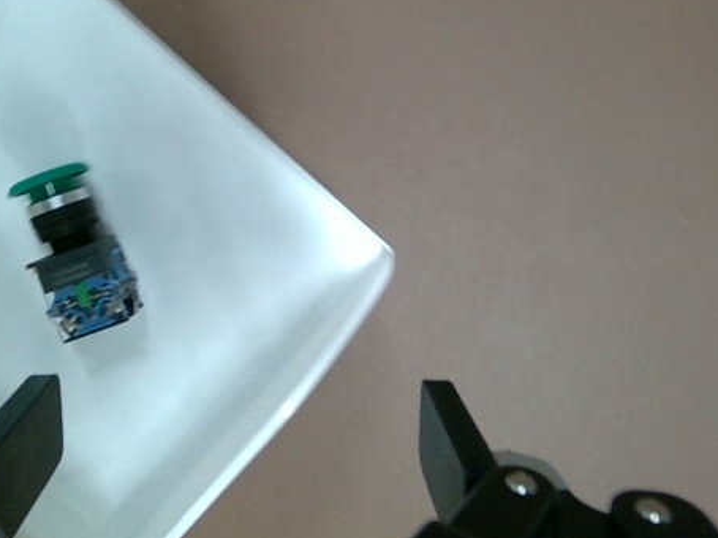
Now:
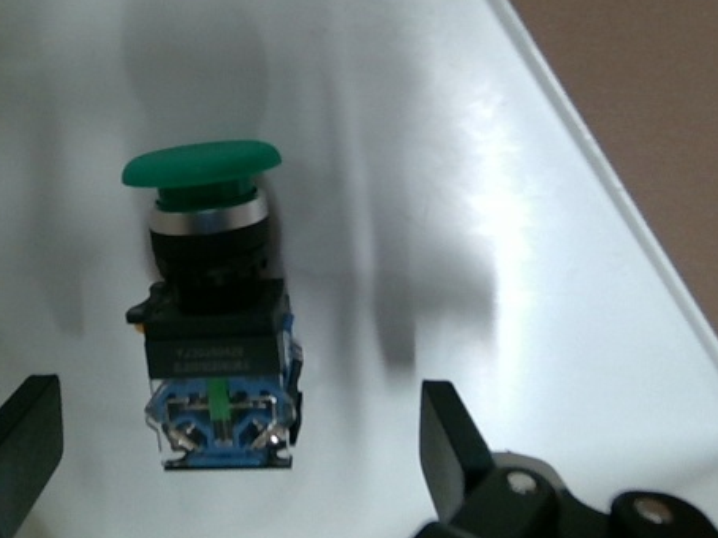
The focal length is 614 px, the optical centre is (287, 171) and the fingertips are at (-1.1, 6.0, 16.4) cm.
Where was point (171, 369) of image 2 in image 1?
[54, 285]
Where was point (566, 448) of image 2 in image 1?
[277, 292]
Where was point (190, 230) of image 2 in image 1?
[47, 209]
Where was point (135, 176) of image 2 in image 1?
[15, 191]
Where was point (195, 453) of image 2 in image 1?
[78, 329]
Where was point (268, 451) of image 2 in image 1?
[116, 317]
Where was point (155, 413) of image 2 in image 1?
[52, 313]
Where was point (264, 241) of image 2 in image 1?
[91, 208]
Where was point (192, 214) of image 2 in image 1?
[46, 201]
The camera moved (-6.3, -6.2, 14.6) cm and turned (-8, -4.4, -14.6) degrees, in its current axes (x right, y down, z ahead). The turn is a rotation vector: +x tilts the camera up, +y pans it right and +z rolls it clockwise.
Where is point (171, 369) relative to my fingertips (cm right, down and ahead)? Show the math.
Match in image 1: (54, 285)
Lens distortion: small
With the camera's turn undone = (54, 285) rotated by (8, 4.4, 14.6) degrees = (98, 143)
Shift in y = 143 - 369 = -226 px
Pixels from centre = 143 - 171 = -28 px
Depth = (focal length * move down - pixels from centre * move ahead) / shift = (614 * (-6.2) - (-28) * 14.6) / (-226) = (-3806.8 - (-408.8)) / (-226) = -3398 / (-226) = 15.0 cm
Right of the camera = (x - centre x) * depth / focal length = (171 - 287) * 15.0 / 614 = -2.8 cm
Down from the camera = (y - centre y) * depth / focal length = (369 - 171) * 15.0 / 614 = 4.8 cm
Offset = (right, down, depth) - fingertips = (-2.8, 4.8, 15.0) - (-1.1, 6.0, 16.4) = (-1.7, -1.2, -1.4) cm
Between the fingers? maybe
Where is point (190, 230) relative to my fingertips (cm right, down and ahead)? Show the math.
Match in image 1: (47, 209)
Lens distortion: small
With the camera's turn undone = (47, 209) rotated by (8, 4.4, 14.6) degrees = (107, 69)
Shift in y = 69 - 230 = -161 px
Pixels from centre = 69 - 171 = -102 px
Depth = (focal length * move down - pixels from centre * move ahead) / shift = (614 * (-6.2) - (-102) * 14.6) / (-161) = (-3806.8 - (-1489.2)) / (-161) = -2317.6 / (-161) = 14.4 cm
Right of the camera = (x - centre x) * depth / focal length = (190 - 287) * 14.4 / 614 = -2.3 cm
Down from the camera = (y - centre y) * depth / focal length = (230 - 171) * 14.4 / 614 = 1.4 cm
Offset = (right, down, depth) - fingertips = (-2.3, 1.4, 14.4) - (-1.1, 6.0, 16.4) = (-1.2, -4.6, -2.0) cm
Between the fingers? no
